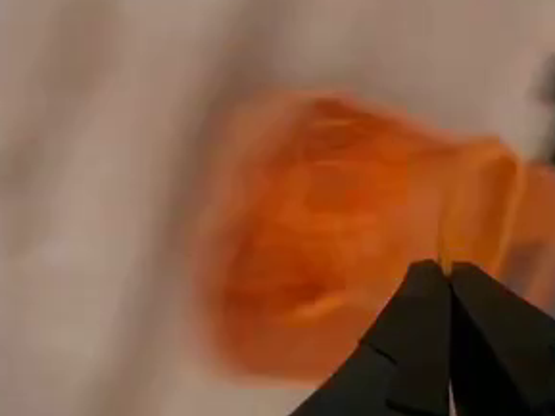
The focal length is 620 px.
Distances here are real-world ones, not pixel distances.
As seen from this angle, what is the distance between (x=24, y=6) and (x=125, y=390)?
0.499 ft

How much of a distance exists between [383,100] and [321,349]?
10.8 centimetres

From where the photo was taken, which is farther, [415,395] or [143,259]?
[143,259]

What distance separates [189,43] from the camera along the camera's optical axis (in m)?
0.228

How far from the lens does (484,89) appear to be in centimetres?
28.3

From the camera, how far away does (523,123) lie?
299mm

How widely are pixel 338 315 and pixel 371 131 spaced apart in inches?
3.14

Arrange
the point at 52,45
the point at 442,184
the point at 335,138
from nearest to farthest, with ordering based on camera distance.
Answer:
the point at 52,45, the point at 335,138, the point at 442,184

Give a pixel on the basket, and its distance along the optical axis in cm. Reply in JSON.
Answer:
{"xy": [338, 231], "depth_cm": 26.2}

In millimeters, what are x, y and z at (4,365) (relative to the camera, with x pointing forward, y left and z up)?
(248, 98, -57)

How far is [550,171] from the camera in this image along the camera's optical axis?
24.9 cm

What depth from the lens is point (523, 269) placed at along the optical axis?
0.273 meters

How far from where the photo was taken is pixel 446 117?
0.280 meters

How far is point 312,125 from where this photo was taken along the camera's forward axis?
0.253m

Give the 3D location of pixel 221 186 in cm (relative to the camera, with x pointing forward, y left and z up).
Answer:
(25.1, 2.1, 0.8)

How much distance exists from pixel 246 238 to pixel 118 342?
6.5 cm

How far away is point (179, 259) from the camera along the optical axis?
25.7 centimetres

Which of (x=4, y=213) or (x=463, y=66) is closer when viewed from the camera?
(x=4, y=213)
